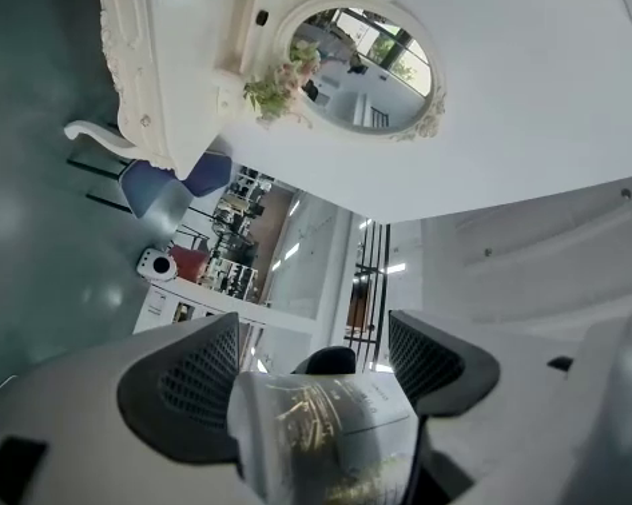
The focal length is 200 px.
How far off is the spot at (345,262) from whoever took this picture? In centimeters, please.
351.4 cm

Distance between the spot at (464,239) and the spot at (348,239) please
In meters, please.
3.078 m

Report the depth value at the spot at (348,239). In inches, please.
145.4 in

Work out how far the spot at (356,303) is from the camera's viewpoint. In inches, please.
156.1 in

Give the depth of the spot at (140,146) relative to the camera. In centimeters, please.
55.8 cm

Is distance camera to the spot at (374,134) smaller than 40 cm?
no

